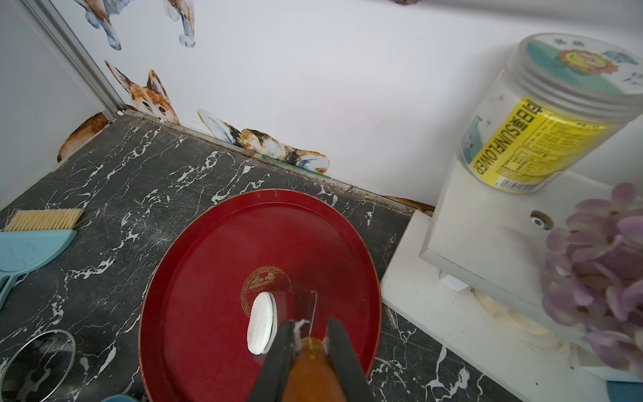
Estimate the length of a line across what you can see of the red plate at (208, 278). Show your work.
Physical span: about 30.7 cm
Edges: (141, 317), (375, 271)
Apparent span = sqrt((375 - 141)^2 + (317 - 271)^2) = 238 px
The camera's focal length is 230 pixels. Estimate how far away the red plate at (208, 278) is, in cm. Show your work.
Distance from the camera = focal length * physical span / apparent span = 230 * 30.7 / 238 = 29.7 cm
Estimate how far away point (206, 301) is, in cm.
31.2
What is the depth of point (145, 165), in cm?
44.8
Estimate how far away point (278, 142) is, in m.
0.444
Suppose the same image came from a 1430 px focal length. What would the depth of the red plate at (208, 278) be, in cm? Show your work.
Distance from the camera = focal length * physical span / apparent span = 1430 * 30.7 / 238 = 184.5 cm
